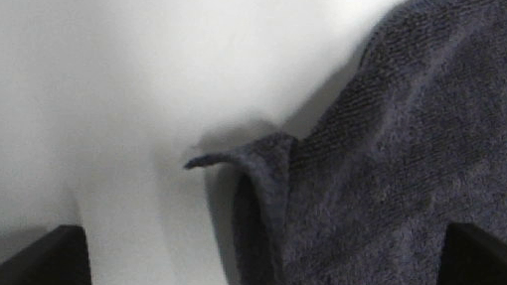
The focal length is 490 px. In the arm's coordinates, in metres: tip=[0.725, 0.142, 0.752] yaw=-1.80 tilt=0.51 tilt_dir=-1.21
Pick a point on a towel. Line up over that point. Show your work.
Towel: pixel (267, 173)
Where the gripper would land: (228, 233)
Error right in the picture ≈ 0.006 m
Error up in the picture ≈ 0.020 m
Picture right, in the arm's axes = (cos(yaw), sin(yaw)) = (cos(-1.80), sin(-1.80)) = (-0.227, -0.974)
Picture up, in the arm's axes = (-sin(yaw), cos(yaw)) = (0.974, -0.227)
Move = error right × picture right + error up × picture up = 0.006 × (-0.227, -0.974) + 0.020 × (0.974, -0.227) = (0.018, -0.010) m
New position = tip + move = (0.725, 0.142) + (0.018, -0.010) = (0.743, 0.132) m
Length of the move = √(0.018² + (-0.010)²) = 0.021 m
Lined up already (within 0.02 m)? 0.021 ≥ 0.02, so no
